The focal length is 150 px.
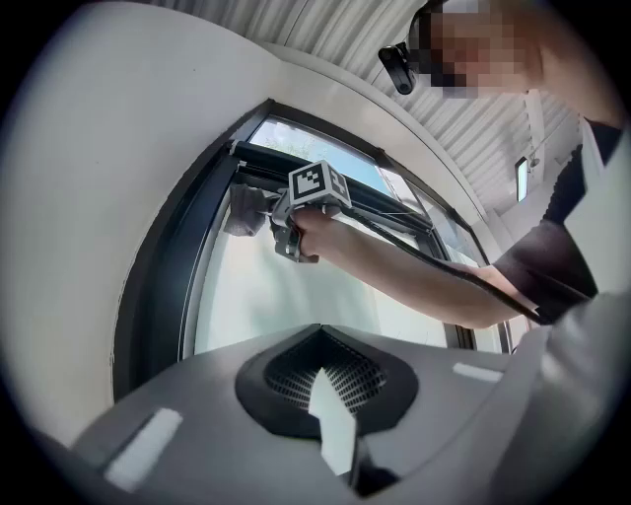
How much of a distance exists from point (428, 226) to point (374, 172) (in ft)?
1.98

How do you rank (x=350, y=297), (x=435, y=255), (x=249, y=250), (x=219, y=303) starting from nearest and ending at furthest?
(x=219, y=303) < (x=249, y=250) < (x=350, y=297) < (x=435, y=255)

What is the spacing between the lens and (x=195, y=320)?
195 mm

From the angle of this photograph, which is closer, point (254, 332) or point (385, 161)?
point (254, 332)

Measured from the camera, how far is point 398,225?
0.58 m

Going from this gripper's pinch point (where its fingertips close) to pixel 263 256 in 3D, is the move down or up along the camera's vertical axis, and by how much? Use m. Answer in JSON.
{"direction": "up", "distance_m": 0.038}

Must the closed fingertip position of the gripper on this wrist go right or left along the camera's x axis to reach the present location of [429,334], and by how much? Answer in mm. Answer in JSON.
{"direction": "right", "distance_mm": 391}

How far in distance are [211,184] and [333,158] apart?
750 mm

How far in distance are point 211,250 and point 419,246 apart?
821 millimetres

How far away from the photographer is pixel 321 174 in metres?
0.20

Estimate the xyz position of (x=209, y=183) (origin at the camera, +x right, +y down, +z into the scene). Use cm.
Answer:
(-22.1, -13.6, 25.1)

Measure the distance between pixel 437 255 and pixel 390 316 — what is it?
0.41m

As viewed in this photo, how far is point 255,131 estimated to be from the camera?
618 mm

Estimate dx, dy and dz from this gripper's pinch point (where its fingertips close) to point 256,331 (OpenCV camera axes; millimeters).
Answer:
(-119, 97, 132)

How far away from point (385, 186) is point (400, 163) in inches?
23.49

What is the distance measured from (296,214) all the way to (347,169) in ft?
2.44

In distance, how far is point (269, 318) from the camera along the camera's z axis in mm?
264

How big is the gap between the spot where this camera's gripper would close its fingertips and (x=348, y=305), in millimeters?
262

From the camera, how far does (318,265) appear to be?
1.212 feet

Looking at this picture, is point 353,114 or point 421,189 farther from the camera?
point 421,189

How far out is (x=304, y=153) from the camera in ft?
2.23

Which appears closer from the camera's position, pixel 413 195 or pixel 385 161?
pixel 413 195

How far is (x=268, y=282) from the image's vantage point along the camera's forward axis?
0.976 feet

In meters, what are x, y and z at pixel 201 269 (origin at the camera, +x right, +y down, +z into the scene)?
(-0.193, 0.033, 0.210)

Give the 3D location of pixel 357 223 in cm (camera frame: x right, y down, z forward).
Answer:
(14.5, -9.7, 52.2)

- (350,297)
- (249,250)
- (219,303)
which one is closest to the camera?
(219,303)

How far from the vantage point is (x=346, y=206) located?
219mm
